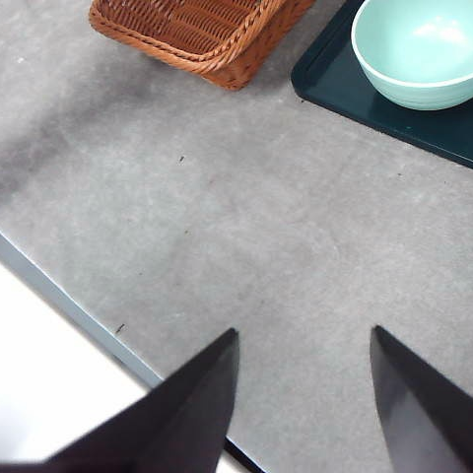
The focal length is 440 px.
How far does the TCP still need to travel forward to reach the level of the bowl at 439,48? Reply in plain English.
Projected onto the approach axis, the distance from the fingertips to the bowl at 439,48 comes to 30.0 cm.
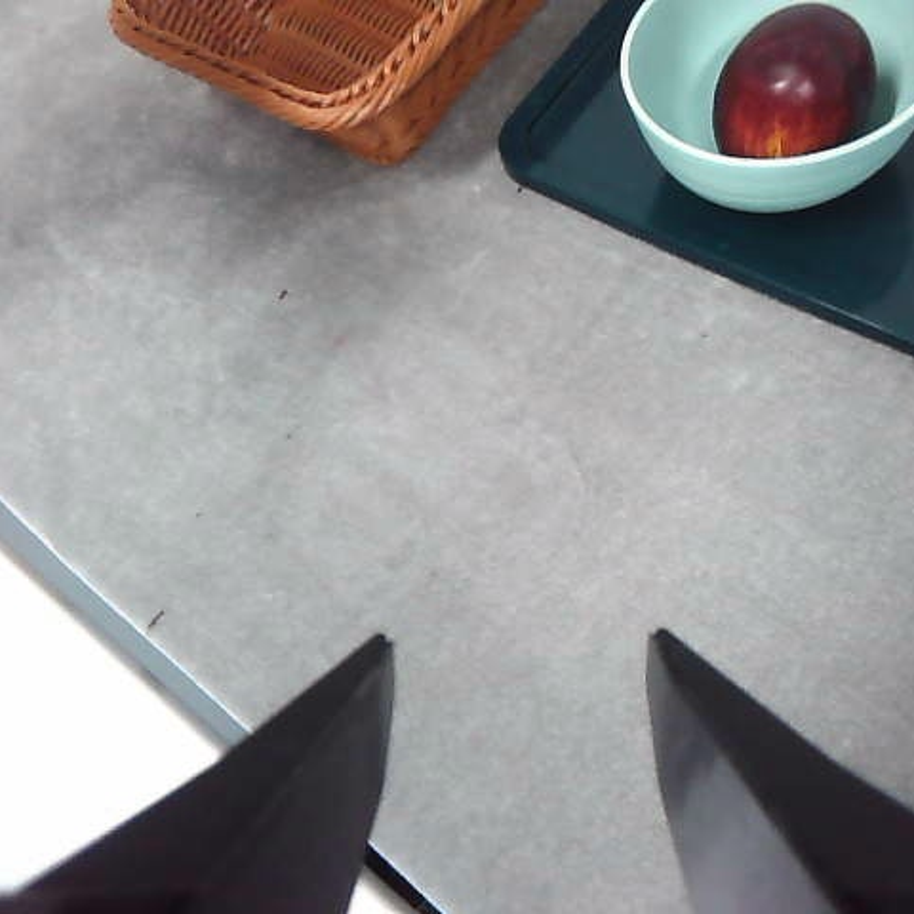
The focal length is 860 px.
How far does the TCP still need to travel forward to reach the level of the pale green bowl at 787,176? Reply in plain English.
Projected onto the approach axis, the distance from the fingertips to the pale green bowl at 787,176 comes to 21.4 cm.
